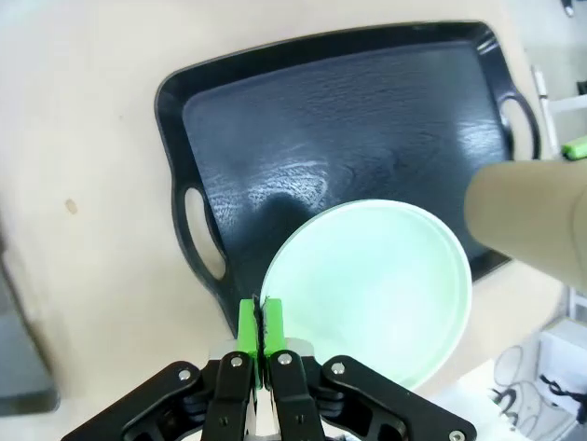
<question>what depth is the spot at <343, 150> at</question>
<answer>It's roughly 317 millimeters from the lens.</answer>
<question>Give a pixel on a mint green bowl, and its distance along the optical axis in millimetres.</question>
<answer><367, 286>, 177 millimeters</answer>
<question>What distance is the spot at <252, 155> from the camera at?</question>
<answer>Estimated at 302 millimeters.</answer>
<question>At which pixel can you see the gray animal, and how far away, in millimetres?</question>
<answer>No gray animal in view, so I can't say.</answer>
